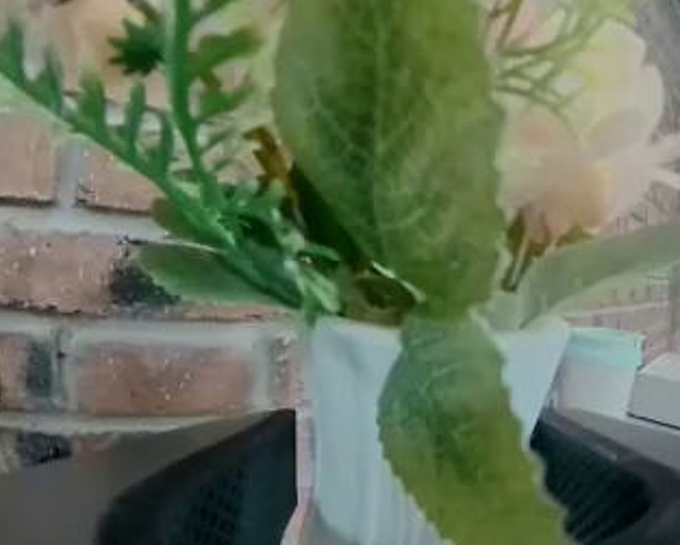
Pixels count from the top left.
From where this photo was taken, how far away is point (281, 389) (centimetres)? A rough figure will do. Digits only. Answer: 22
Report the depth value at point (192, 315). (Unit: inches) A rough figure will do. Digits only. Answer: 8
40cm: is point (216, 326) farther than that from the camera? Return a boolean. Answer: False
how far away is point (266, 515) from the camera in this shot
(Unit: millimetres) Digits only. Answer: 73
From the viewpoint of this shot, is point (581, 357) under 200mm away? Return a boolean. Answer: False
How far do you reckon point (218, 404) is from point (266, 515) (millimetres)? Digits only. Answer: 144
